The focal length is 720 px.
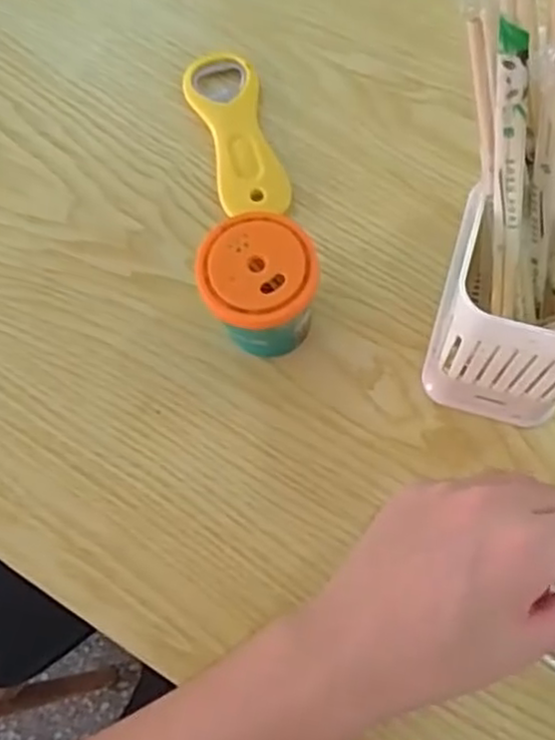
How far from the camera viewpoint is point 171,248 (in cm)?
44.2

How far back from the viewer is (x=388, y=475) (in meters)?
0.389

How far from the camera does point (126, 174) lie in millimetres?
461

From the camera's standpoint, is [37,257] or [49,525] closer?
[49,525]

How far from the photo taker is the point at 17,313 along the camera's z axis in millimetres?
436

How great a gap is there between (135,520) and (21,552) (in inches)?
2.40

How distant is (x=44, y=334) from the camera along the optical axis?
429 millimetres

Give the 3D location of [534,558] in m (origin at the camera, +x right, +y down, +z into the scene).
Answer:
(0.099, 0.073, 0.269)

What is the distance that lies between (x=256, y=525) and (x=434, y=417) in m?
0.115

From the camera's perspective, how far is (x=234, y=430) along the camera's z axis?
0.402m

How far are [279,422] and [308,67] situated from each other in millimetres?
238

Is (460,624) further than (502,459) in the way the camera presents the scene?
No

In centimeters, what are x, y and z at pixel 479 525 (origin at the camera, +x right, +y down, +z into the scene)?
(8.0, 6.2, 27.9)

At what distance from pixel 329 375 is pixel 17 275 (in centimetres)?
19.6

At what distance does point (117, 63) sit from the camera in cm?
49.0

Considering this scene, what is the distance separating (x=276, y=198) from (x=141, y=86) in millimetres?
123

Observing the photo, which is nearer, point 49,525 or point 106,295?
point 49,525

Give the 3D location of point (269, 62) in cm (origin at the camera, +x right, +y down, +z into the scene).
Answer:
(-0.4, -19.9, 47.6)

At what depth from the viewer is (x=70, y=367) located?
42.0cm

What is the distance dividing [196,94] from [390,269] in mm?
169

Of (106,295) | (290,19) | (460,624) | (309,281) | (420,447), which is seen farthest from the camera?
(290,19)

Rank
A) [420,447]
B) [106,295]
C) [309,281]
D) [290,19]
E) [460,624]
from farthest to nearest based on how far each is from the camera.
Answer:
[290,19]
[106,295]
[420,447]
[309,281]
[460,624]

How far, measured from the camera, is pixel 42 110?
0.480 m
